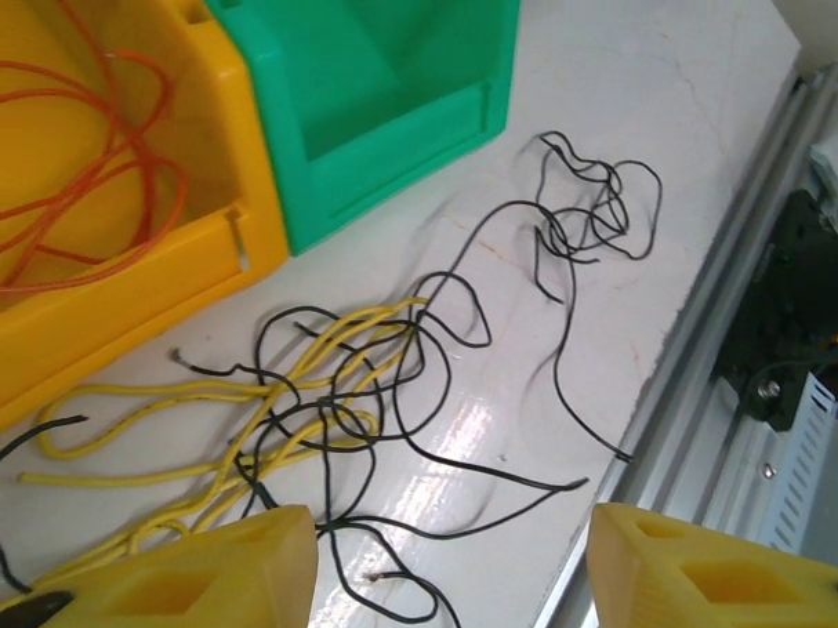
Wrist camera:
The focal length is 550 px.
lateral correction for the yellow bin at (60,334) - left
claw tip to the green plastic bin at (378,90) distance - 8.4 inches
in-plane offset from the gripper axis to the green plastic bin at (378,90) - left by 1.3 inches / up by 2.5 inches
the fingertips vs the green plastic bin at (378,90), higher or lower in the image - lower
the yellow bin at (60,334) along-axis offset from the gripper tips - 2.0 inches
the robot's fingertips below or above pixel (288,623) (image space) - above
